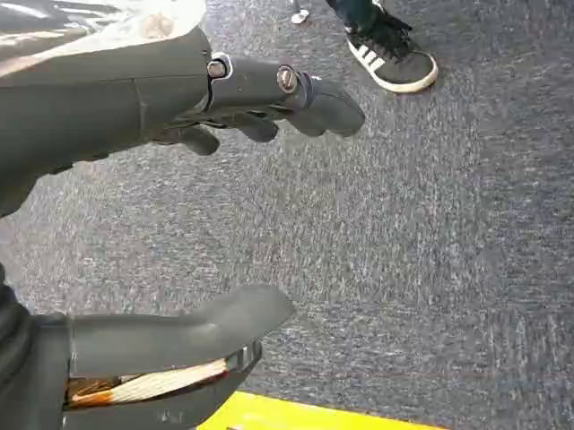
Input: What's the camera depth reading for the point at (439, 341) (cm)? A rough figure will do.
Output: 60 cm
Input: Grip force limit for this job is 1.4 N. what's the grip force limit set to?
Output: The grip force limit is 1.4 N.
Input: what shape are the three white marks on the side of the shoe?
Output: Slanted parallel stripes
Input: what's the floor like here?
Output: It's a speckled grey-blue carpet.
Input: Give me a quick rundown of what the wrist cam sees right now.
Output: A dark grey robotic hand reaches in from the left, with its fingers and thumb spread apart and nothing held between them. Below it is a speckled carpet, with a person's dark sneaker near the top right. Part of something bright yellow shows at the bottom edge.
